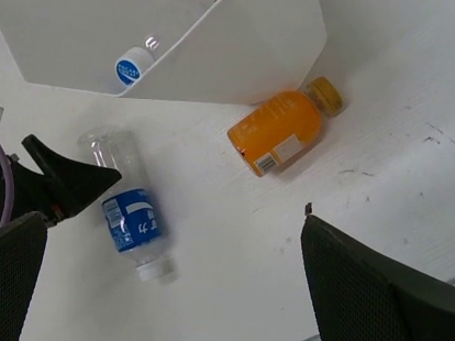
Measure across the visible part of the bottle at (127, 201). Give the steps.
Physical size ≈ 22.7 cm
Endpoints: (101, 128), (154, 277)
Apparent size = √((154 - 101)² + (277 - 128)²) = 158 px
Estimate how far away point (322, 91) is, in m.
0.441
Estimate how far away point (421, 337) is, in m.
0.072
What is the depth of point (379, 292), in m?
0.088
